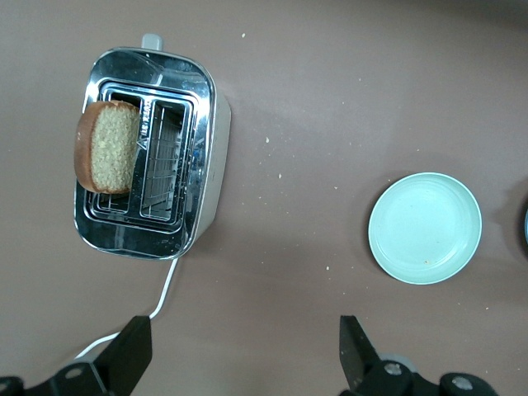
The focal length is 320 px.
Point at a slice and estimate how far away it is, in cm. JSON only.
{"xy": [109, 124], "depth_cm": 34.8}
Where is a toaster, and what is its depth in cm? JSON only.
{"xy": [154, 222], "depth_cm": 38.5}
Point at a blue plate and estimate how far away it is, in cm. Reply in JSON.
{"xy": [426, 219], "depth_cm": 56.6}
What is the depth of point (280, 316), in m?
0.59
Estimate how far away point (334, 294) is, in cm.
58.9
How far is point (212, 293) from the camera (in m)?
0.59
